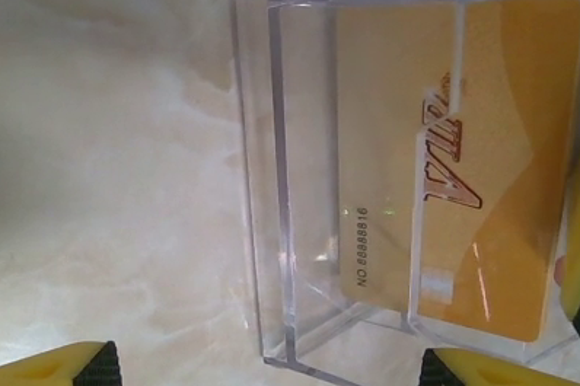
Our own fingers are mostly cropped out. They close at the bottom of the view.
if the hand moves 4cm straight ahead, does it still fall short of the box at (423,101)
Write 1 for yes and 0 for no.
1
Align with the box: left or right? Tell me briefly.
Right!
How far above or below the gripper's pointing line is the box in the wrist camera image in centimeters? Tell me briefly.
Just 2.5cm up.
